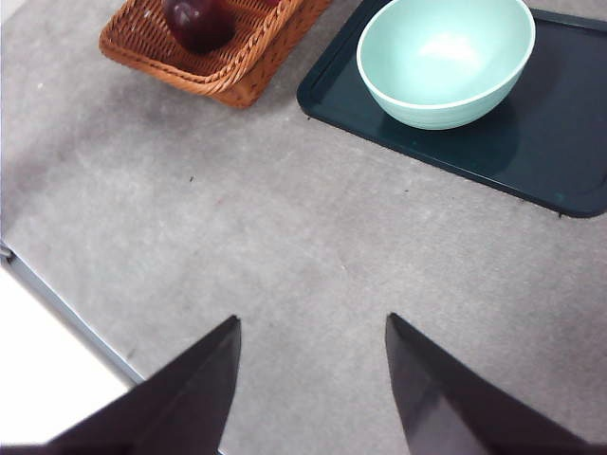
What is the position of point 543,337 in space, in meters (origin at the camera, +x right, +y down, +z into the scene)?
(0.140, 0.067, 0.259)

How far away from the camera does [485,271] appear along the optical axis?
28.5 centimetres

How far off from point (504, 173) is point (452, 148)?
0.043m

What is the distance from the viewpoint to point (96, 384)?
334 millimetres

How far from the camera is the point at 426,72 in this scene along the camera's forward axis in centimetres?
36.0

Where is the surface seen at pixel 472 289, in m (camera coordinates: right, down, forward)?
(0.106, 0.042, 0.282)

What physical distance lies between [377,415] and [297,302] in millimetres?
93

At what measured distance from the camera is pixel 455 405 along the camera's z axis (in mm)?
76

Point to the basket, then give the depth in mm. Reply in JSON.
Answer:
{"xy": [236, 66], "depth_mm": 349}

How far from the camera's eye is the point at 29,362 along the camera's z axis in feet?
1.187

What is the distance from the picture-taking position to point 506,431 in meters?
0.068

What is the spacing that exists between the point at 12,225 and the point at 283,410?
1.153 ft

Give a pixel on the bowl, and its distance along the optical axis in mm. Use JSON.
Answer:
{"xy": [444, 57], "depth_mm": 359}

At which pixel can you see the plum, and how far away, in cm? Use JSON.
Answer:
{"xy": [198, 23], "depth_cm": 41.6}

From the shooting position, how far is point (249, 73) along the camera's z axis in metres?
0.375

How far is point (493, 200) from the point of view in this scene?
30.4 centimetres

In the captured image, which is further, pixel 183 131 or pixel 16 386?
pixel 183 131

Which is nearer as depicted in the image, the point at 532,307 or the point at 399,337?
the point at 399,337

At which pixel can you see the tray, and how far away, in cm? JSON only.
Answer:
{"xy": [560, 180], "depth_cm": 29.3}

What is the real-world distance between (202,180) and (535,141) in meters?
0.275

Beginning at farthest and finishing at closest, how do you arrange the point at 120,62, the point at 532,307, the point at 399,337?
1. the point at 120,62
2. the point at 532,307
3. the point at 399,337
